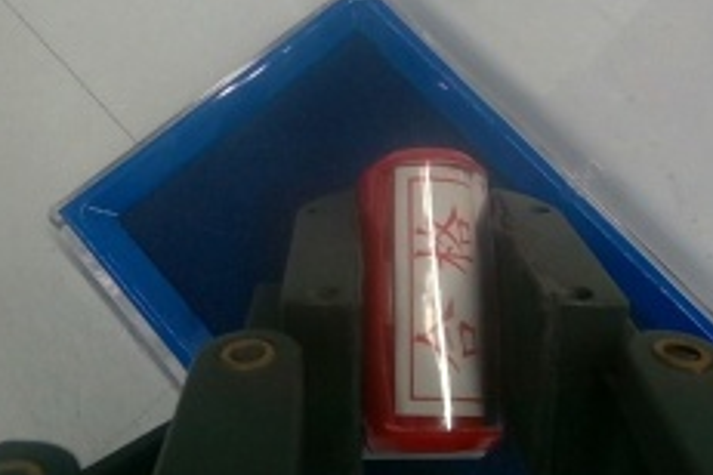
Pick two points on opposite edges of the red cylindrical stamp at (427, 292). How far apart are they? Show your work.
Actual size ≈ 4.0 cm
Endpoints: (424, 149), (432, 451)
Size in pixels = √((432 − 424)² + (451 − 149)²) = 302 px
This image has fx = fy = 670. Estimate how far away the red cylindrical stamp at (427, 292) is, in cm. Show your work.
Depth = focal length × actual size ÷ size in pixels = 670 × 4.0 ÷ 302 = 8.9 cm
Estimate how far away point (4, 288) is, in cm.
14.5
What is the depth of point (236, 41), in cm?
16.5
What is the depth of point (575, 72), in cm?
16.6
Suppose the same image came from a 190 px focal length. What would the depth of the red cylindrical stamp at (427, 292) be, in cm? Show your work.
Depth = focal length × actual size ÷ size in pixels = 190 × 4.0 ÷ 302 = 2.5 cm
